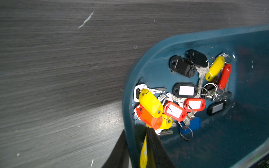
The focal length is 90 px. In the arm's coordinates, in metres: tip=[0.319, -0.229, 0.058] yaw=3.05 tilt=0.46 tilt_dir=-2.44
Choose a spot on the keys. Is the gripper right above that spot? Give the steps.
Keys: pixel (174, 110)
Spot straight below the gripper: (126, 115)
Gap right in the picture ≈ 0.068 m
Gap up in the picture ≈ 0.005 m
Picture right, in the arm's axes = (cos(yaw), sin(yaw)) = (cos(3.05), sin(3.05)) = (-0.996, 0.091)
Picture up, in the arm's axes = (-sin(yaw), cos(yaw)) = (-0.091, -0.996)
Move = gap right × picture right + gap up × picture up = 0.068 × (-0.996, 0.091) + 0.005 × (-0.091, -0.996) = (-0.068, 0.001) m
New position = tip + move = (0.319, -0.229) + (-0.068, 0.001) = (0.251, -0.228) m
Distance to move = √((-0.068)² + 0.001²) = 0.068 m
Lined up (within 0.02 m)? 0.068 ≥ 0.02, so no
